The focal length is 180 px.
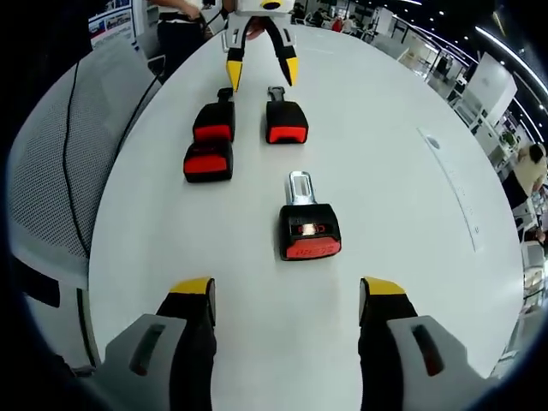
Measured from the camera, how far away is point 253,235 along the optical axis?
164 millimetres

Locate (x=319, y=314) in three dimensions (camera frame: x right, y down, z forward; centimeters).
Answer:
(3.4, 9.6, 13.4)

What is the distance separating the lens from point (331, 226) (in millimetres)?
147

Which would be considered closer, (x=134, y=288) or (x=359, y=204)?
(x=134, y=288)

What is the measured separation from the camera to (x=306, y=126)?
0.206 meters

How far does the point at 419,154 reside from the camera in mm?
263

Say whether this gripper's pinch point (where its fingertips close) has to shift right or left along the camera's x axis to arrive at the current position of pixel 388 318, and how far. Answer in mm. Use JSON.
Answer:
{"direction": "right", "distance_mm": 45}

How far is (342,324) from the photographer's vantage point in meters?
0.129

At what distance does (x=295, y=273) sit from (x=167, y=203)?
14.9 centimetres

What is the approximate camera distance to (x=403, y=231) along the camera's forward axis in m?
0.180

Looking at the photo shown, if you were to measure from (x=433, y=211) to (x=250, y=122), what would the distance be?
30.5 cm

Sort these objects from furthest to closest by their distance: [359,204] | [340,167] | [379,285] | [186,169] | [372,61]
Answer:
[372,61] → [340,167] → [359,204] → [186,169] → [379,285]

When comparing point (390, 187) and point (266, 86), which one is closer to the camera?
point (390, 187)

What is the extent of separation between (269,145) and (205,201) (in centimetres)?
10.5

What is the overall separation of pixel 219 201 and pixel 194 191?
0.106 ft

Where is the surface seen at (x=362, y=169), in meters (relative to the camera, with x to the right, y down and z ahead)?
(0.107, -0.044, 0.218)

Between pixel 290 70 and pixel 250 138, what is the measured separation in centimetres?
12.1

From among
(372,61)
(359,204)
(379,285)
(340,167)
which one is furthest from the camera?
(372,61)

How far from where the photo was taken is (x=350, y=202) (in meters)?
0.192

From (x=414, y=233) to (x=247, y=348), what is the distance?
22.2 centimetres

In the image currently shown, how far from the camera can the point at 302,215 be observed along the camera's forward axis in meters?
0.151

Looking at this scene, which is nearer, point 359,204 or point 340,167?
point 359,204

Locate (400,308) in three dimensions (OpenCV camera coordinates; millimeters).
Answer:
(59, 51, 64)

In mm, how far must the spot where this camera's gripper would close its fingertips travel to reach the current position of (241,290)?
41

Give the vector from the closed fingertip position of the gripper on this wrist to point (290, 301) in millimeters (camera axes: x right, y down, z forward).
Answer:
(4, 21, 12)

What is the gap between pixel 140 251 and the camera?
14.0cm

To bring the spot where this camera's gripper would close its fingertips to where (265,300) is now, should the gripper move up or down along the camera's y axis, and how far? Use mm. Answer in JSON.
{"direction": "down", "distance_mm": 19}
